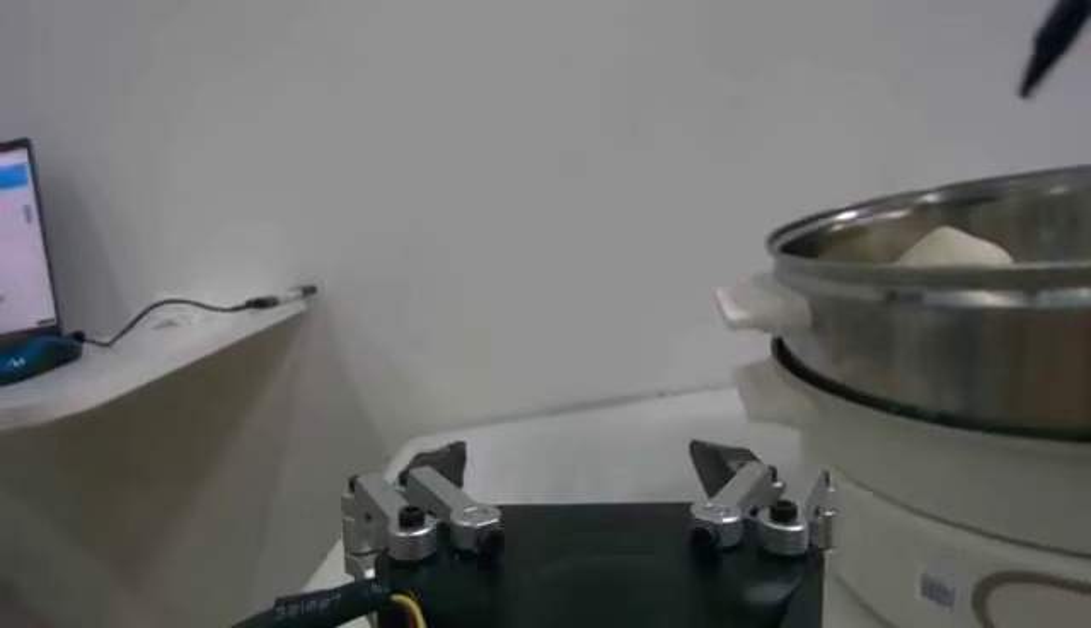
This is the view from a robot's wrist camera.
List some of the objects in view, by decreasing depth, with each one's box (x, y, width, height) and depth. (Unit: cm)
laptop: [0, 138, 61, 210], 67.3 cm
blue computer mouse: [0, 336, 82, 50], 50.1 cm
white electric cooker: [718, 167, 373, 461], 24.0 cm
metal steamer pot: [718, 166, 373, 274], 21.8 cm

